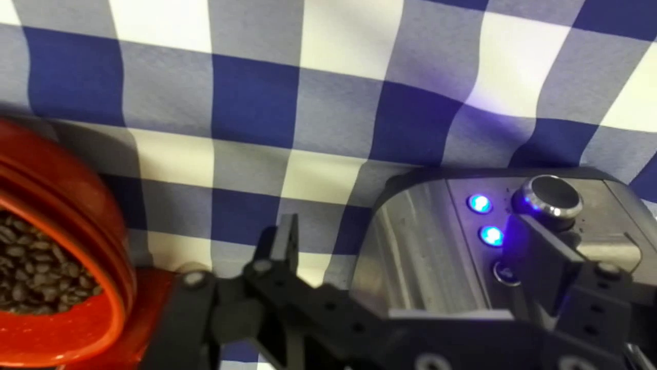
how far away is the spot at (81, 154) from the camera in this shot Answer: about 20.1cm
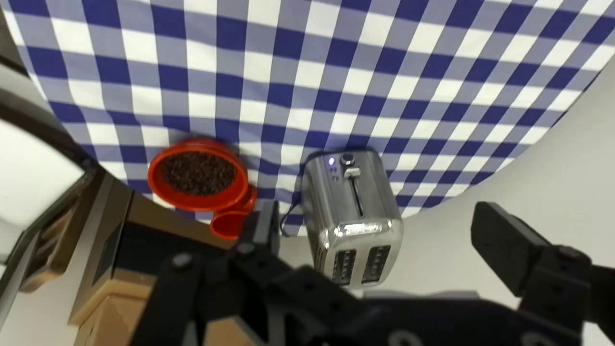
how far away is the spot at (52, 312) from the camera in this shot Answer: about 107.7cm
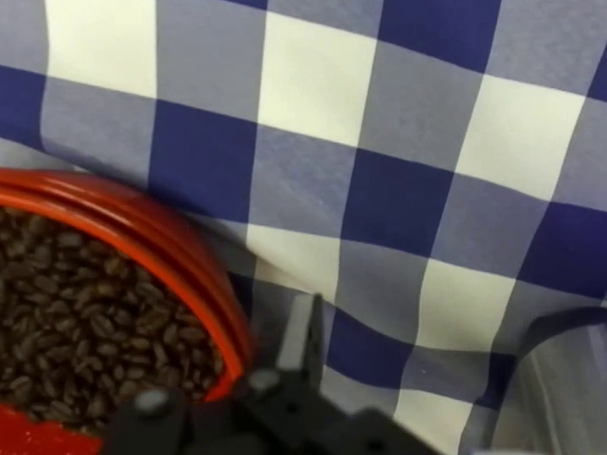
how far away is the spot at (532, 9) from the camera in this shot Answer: about 20.6cm
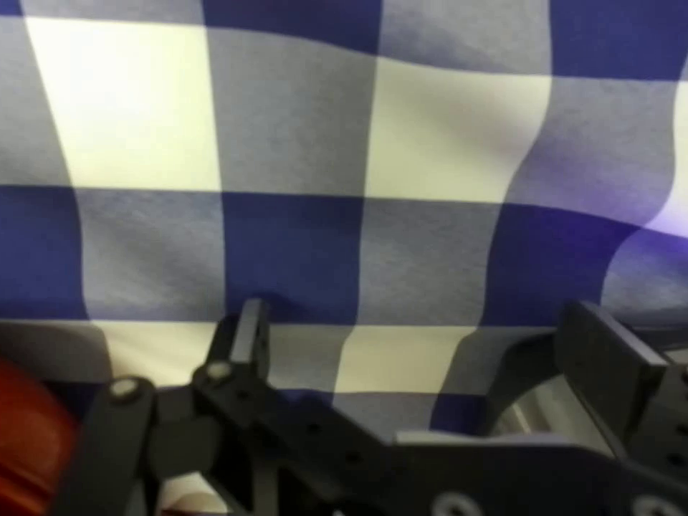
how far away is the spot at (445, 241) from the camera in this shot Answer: about 15.6cm
